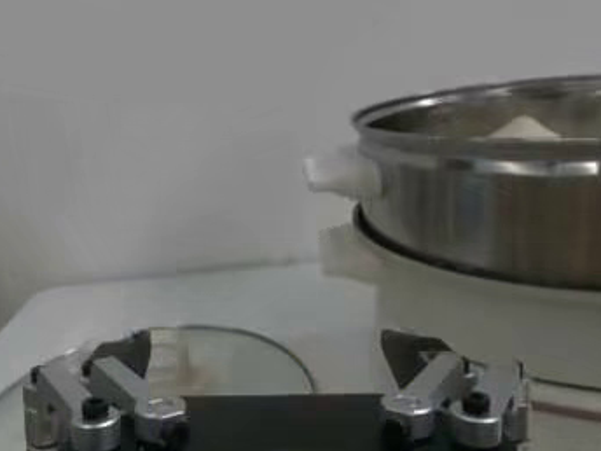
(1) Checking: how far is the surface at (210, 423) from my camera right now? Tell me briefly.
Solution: From the viewpoint of this photo, the surface at (210, 423) is 16.5 cm away.
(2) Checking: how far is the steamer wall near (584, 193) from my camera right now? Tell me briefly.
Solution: From the viewpoint of this photo, the steamer wall near (584, 193) is 27.5 cm away.
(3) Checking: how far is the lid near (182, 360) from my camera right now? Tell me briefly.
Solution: From the viewpoint of this photo, the lid near (182, 360) is 45.3 cm away.
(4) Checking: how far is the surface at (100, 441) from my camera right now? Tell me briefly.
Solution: From the viewpoint of this photo, the surface at (100, 441) is 14.8 cm away.
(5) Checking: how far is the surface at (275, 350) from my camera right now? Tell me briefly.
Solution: From the viewpoint of this photo, the surface at (275, 350) is 54.6 cm away.
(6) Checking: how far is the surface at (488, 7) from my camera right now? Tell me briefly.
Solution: From the viewpoint of this photo, the surface at (488, 7) is 67.7 cm away.
